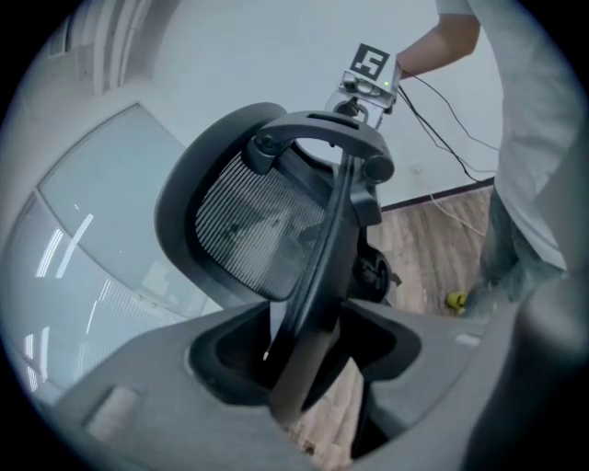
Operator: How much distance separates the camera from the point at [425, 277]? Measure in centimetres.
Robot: 70.4
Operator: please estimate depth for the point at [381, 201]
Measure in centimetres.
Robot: 109.8
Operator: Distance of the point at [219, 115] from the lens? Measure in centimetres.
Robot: 80.7
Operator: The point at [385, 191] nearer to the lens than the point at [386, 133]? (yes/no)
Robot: no
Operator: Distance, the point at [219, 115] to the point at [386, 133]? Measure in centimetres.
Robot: 123.8
